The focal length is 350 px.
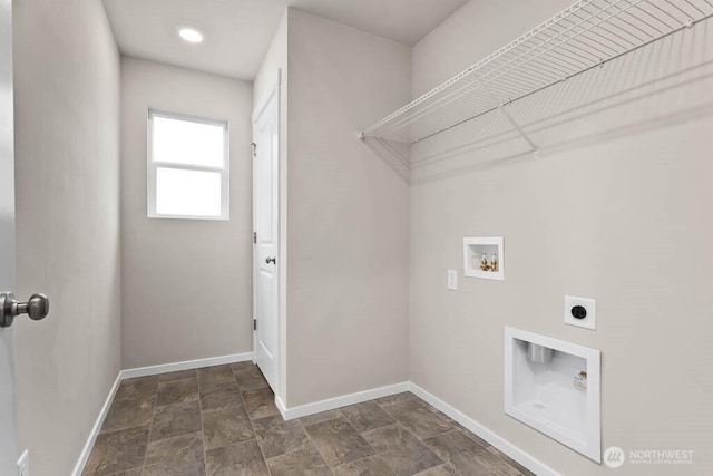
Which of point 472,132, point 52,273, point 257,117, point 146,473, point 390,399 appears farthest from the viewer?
point 257,117

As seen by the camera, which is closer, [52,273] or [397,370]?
[52,273]

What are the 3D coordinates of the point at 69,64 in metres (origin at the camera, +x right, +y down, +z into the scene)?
(-1.26, -0.77, 1.55)

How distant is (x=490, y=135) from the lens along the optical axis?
1.93m

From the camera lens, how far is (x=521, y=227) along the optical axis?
175 centimetres

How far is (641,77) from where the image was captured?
1316mm

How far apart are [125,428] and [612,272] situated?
2623 millimetres

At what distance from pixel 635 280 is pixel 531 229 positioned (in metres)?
0.48

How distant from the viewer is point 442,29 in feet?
7.47

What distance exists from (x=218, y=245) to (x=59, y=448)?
1838 mm

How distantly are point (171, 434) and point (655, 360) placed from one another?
2.34m

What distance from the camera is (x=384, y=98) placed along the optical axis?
2492 mm

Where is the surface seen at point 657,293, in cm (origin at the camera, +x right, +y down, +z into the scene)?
(107, 20, 126)

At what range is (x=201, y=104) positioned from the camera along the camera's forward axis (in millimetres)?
3012

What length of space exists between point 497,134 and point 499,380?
1307mm

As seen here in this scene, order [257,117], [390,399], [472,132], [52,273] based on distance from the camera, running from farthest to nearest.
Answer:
[257,117]
[390,399]
[472,132]
[52,273]

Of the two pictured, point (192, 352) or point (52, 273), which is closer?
point (52, 273)

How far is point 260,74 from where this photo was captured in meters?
2.93

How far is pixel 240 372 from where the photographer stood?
114 inches

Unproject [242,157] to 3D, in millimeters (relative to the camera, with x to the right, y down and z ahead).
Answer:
(-1027, -721, 3174)

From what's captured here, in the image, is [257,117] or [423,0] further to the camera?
[257,117]

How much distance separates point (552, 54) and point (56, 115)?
2150mm

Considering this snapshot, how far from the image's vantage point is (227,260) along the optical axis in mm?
3109
